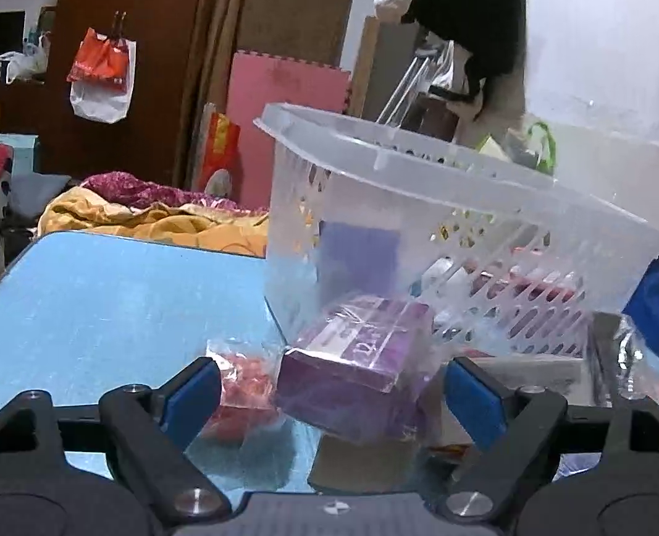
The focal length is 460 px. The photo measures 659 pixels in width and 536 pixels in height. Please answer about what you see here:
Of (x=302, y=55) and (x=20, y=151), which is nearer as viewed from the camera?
(x=20, y=151)

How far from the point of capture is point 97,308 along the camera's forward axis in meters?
0.25

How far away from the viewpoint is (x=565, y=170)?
3.476 ft

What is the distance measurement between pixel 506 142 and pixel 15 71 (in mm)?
2402

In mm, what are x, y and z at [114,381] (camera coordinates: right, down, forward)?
(-104, 55, 202)

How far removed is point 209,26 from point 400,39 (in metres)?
1.10

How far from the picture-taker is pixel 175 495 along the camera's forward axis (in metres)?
0.06

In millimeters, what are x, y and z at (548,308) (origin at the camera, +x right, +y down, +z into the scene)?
(121, 23, 234)

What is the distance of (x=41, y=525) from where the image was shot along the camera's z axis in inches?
1.97

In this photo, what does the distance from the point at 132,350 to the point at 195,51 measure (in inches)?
91.62

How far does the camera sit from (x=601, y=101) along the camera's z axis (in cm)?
92.4

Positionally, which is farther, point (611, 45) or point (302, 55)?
point (302, 55)

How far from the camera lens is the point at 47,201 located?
1.12 m

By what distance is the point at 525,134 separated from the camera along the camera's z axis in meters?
1.17

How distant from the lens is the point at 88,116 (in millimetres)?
2002

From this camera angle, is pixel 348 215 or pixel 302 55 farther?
pixel 302 55

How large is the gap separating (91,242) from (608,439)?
35.8 cm

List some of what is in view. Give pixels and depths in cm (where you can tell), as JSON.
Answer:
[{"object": "red packet", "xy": [243, 387], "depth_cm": 18.0}, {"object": "purple wrapped box", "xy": [356, 366], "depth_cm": 13.7}, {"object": "basket", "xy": [455, 167]}]
